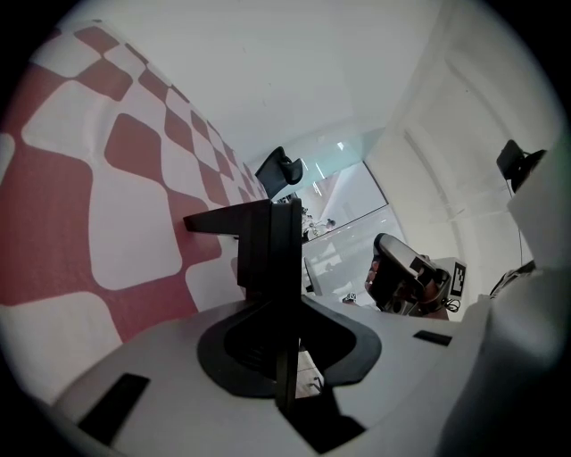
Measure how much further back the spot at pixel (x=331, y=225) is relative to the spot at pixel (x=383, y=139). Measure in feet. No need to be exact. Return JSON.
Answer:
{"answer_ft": 3}
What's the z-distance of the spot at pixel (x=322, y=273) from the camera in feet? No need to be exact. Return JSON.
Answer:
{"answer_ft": 7}
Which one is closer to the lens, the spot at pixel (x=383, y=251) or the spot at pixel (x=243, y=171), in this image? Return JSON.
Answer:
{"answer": "spot at pixel (x=383, y=251)"}
